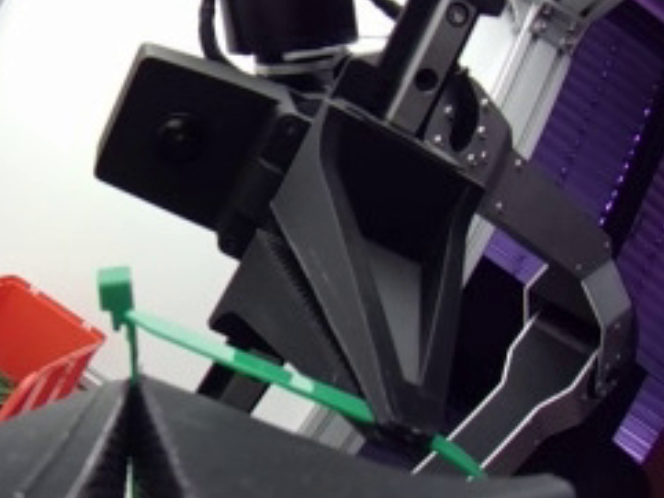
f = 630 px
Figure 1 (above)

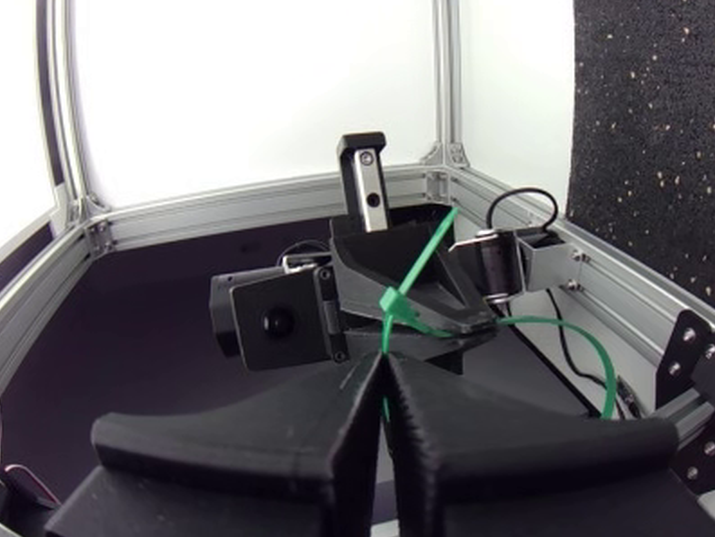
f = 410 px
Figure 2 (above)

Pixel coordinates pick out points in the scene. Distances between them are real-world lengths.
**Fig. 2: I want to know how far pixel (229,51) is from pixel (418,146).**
My estimate is 42.0 cm.

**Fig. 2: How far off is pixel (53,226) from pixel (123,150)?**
The distance is about 20.0 cm.

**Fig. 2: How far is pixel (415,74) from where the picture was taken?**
It's roughly 73.4 cm from the lens.

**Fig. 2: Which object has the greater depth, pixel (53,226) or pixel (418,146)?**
Pixel (418,146) is farther.

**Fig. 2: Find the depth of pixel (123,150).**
The camera is 67.5 cm from pixel (123,150).

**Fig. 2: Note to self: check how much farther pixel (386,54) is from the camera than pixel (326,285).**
Roughly 51.7 cm.

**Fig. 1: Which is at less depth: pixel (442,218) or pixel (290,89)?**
Closer: pixel (442,218)

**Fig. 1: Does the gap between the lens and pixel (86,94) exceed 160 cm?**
No

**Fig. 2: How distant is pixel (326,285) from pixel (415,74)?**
About 67.8 cm.

